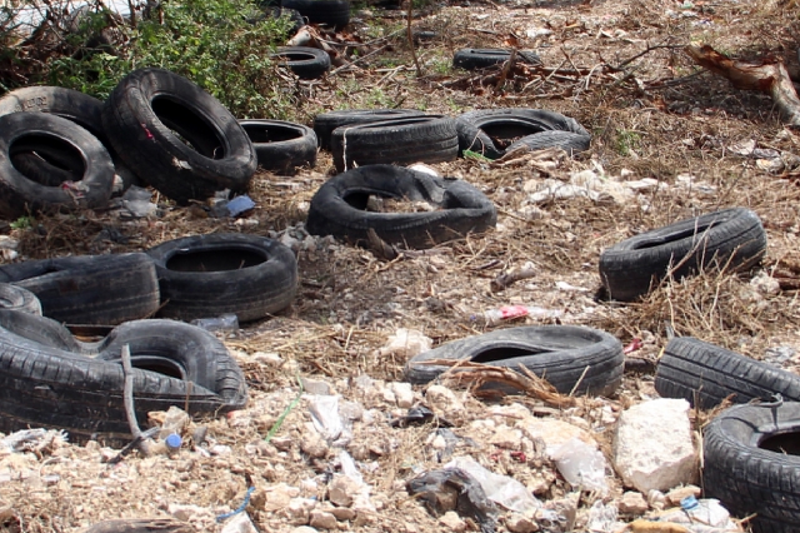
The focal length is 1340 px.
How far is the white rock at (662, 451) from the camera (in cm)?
432.8
